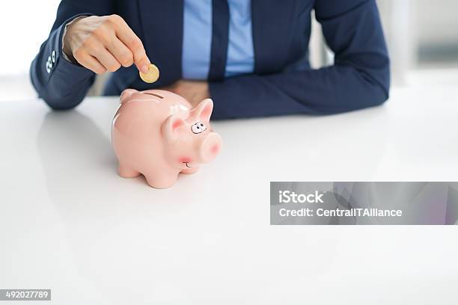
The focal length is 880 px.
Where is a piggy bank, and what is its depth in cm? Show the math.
Location: (162, 136)
Edges: (111, 131), (221, 142)
Size in pixels = sqrt((221 - 111)^2 + (142 - 131)^2) = 111 px
True size: about 12.5 cm
Distance = focal length * true size / size in pixels = 880 * 12.5 / 111 = 99.1 cm
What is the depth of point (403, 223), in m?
0.957
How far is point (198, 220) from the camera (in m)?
0.967
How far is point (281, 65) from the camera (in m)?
1.322
